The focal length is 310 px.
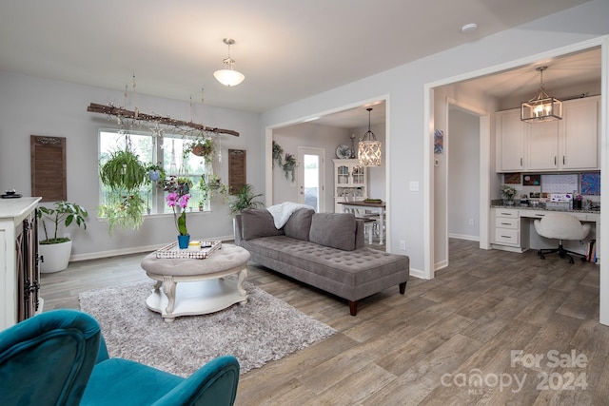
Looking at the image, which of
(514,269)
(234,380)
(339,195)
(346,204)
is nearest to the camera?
(234,380)

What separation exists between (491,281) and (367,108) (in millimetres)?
3837

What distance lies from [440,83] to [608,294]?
2.57m

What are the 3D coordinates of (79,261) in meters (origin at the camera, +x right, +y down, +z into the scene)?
(-3.37, 0.88, 4.57)

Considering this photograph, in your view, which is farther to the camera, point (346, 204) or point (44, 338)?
point (346, 204)

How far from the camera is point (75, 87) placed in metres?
4.60

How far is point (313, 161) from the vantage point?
304 inches

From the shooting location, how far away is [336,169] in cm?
813

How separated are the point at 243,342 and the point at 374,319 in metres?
1.14

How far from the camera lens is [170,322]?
2.55m

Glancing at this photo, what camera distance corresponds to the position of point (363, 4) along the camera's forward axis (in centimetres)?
262

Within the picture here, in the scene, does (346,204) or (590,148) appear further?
(346,204)

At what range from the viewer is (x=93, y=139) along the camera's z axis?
4.76 metres

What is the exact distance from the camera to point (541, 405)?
165 centimetres

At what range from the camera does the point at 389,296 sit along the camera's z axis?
10.5 feet

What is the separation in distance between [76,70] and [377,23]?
3916mm

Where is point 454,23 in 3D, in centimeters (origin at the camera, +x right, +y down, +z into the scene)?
(144, -172, 292)

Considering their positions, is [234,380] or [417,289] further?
[417,289]

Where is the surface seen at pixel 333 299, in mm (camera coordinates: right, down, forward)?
(298, 986, 3131)

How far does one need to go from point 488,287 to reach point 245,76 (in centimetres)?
410

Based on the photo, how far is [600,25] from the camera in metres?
2.51

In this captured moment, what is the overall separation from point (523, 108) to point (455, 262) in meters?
2.53

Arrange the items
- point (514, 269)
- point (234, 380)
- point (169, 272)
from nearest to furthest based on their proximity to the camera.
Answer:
point (234, 380)
point (169, 272)
point (514, 269)
